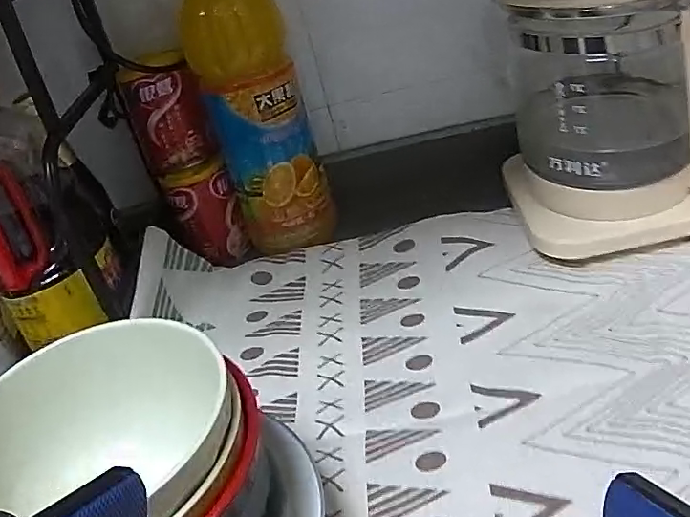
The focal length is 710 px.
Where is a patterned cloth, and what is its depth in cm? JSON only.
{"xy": [471, 388], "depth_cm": 44.5}
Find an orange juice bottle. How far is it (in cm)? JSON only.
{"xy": [232, 21], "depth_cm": 50.3}
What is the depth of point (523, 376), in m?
0.443
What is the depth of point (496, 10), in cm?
59.5
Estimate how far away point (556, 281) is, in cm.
51.0
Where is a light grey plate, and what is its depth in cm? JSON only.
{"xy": [295, 504], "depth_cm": 34.4}
